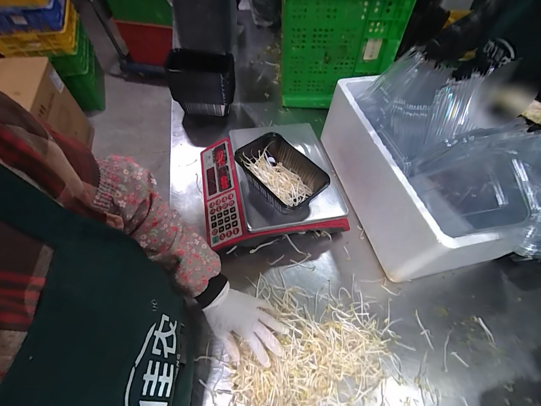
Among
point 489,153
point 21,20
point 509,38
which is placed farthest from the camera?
point 21,20

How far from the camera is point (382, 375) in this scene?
1.561 feet

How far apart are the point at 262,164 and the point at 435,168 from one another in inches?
13.06

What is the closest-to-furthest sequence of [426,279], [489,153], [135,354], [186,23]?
[135,354] < [489,153] < [426,279] < [186,23]

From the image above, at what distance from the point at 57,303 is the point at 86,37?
2.491 metres

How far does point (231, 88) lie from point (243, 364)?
0.687 meters

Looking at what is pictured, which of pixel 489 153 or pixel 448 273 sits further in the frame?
pixel 448 273

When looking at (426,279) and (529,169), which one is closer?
(529,169)

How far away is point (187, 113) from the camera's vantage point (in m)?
0.818

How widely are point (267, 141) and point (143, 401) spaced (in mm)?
469

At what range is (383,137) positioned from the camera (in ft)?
1.788

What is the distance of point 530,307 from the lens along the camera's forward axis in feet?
1.881

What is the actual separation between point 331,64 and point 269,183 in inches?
19.18

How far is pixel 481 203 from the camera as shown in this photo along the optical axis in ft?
1.543

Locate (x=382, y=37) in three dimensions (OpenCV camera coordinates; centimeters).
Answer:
(31.7, -47.0, 73.0)

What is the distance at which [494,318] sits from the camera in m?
0.553

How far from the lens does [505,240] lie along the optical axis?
0.446 m

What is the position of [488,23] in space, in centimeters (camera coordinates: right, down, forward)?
(86.8, -71.1, 102.2)

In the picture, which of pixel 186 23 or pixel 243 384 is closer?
pixel 243 384

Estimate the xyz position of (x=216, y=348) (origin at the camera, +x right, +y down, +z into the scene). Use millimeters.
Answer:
(-101, 273, 482)

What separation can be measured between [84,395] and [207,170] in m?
0.514

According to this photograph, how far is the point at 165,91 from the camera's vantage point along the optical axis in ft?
6.648

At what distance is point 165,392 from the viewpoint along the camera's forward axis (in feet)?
0.936
